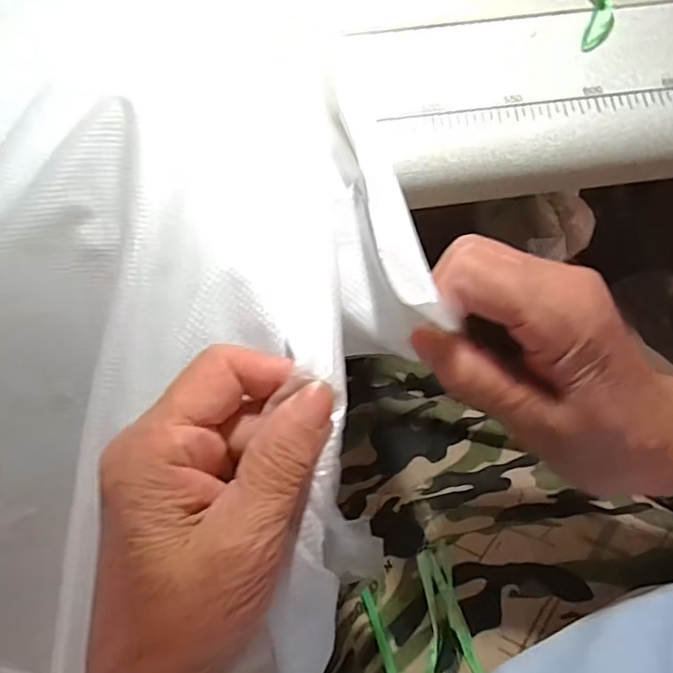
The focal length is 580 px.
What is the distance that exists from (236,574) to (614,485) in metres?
0.138

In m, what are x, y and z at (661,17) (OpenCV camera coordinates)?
(0.202, -0.199, 0.324)

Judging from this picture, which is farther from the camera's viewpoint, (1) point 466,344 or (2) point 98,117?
(2) point 98,117

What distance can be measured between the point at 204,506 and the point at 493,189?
247 mm

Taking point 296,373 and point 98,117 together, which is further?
point 98,117

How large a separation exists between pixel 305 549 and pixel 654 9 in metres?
0.368

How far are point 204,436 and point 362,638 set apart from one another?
19.7 cm

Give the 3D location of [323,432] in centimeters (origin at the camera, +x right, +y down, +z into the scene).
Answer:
(-0.3, 3.3, 20.6)

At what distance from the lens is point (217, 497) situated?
0.187m

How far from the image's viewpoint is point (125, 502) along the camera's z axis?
177mm

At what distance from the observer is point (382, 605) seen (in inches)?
12.79

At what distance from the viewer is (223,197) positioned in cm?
31.1

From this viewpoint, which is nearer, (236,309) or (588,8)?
(236,309)

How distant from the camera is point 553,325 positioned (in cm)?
18.3

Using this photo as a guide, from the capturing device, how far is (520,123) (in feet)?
1.065

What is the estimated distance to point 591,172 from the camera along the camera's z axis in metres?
0.327

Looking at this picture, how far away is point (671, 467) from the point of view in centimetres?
20.3

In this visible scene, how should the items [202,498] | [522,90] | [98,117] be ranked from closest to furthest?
[202,498] < [98,117] < [522,90]

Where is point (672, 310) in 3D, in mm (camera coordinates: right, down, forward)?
(519, -40, 809)

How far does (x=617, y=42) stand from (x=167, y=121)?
26.8 centimetres

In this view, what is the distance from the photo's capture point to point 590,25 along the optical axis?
332mm

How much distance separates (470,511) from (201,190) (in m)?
0.234

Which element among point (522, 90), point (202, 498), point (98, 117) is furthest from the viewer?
point (522, 90)
